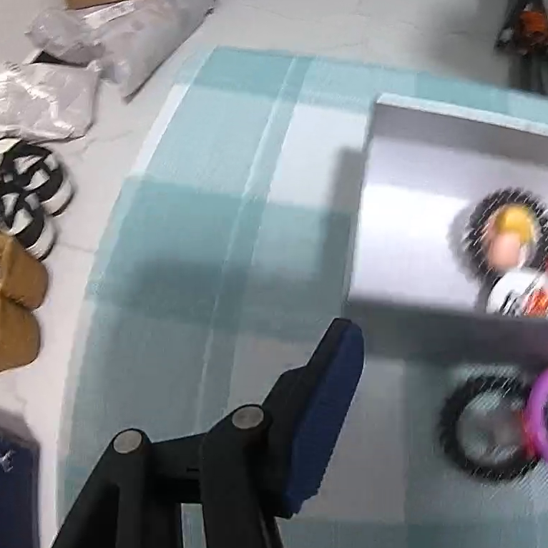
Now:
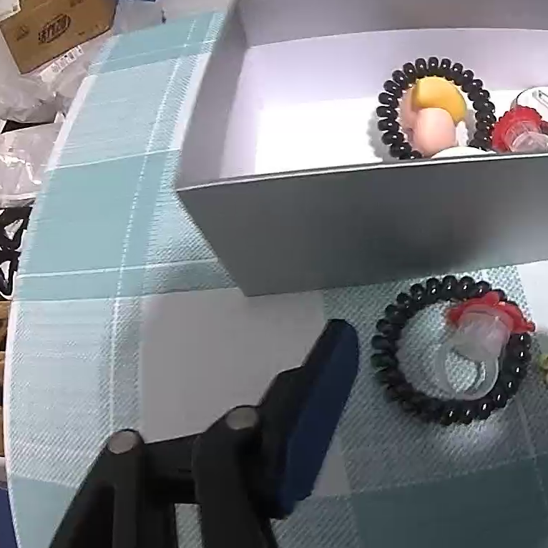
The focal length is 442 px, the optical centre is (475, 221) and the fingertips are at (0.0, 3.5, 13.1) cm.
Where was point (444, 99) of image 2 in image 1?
[519, 226]
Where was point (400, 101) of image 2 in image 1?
[487, 222]
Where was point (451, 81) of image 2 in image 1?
[527, 215]
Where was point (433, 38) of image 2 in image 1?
[516, 168]
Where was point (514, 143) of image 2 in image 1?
out of view
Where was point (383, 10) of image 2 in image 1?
[485, 139]
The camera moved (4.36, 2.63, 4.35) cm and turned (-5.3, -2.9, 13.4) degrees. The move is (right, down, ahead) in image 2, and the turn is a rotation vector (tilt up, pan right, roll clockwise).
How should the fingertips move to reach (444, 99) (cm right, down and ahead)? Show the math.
Same point in image 1: (519, 226)
Lens distortion: small
Corrected for the turn = (519, 226) rotated by (5.3, 2.9, -13.4) degrees = (537, 172)
Shift in x = 537 − 444 = 93 px
Pixels from centre = 537 − 475 = 62 px
Depth = (focal length × move right − pixels from centre × move ahead) / shift = (442 × 4.36 − 62 × 4.35) / 93 = (1927.12 − 269.7) / 93 = 1657.42 / 93 = 17.8 cm
Right of the camera ≈ -1.3 cm
Down from the camera ≈ -5.1 cm
From the fingertips = (right, down, depth) − fingertips = (-1.3, -5.1, 17.8) − (0.0, 3.5, 13.1) = (-1.3, -8.6, 4.7) cm
Between the fingers? no
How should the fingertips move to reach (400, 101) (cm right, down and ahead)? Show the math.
Same point in image 1: (487, 222)
Lens distortion: small
Corrected for the turn = (487, 222) rotated by (5.3, 2.9, -13.4) degrees = (504, 176)
Shift in x = 504 − 400 = 104 px
Pixels from centre = 504 − 475 = 29 px
Depth = (focal length × move right − pixels from centre × move ahead) / shift = (442 × 4.36 − 29 × 4.35) / 104 = (1927.12 − 126.15) / 104 = 1800.97 / 104 = 17.3 cm
Right of the camera ≈ -3.0 cm
Down from the camera ≈ -4.9 cm
From the fingertips = (right, down, depth) − fingertips = (-3.0, -4.9, 17.3) − (0.0, 3.5, 13.1) = (-3.0, -8.4, 4.2) cm
Between the fingers? no
